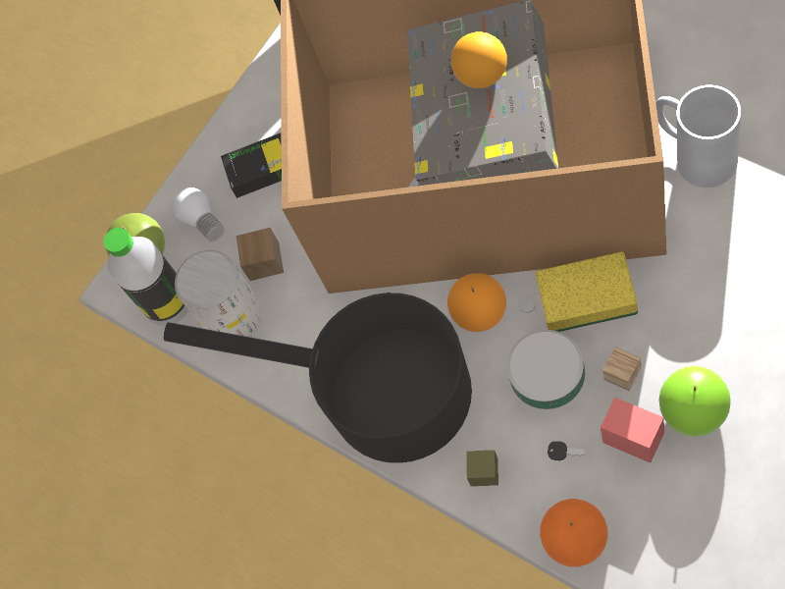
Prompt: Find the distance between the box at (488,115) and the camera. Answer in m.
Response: The box at (488,115) sits 1.60 meters from the camera.

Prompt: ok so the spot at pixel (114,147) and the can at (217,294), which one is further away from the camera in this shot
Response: In this photo, of the spot at pixel (114,147) and the can at (217,294), the more distant one is the spot at pixel (114,147).

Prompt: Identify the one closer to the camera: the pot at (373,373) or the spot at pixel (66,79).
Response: Of the pot at (373,373) and the spot at pixel (66,79), the shallower in depth is the pot at (373,373).

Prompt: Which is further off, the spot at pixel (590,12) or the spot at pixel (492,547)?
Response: Depth comparison of the spot at pixel (590,12) and the spot at pixel (492,547): the farther is the spot at pixel (492,547).

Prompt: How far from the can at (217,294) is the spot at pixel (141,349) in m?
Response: The 3D distance between the spot at pixel (141,349) and the can at (217,294) comes to 0.86 meters.

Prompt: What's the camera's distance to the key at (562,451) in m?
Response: The key at (562,451) sits 1.57 meters from the camera.

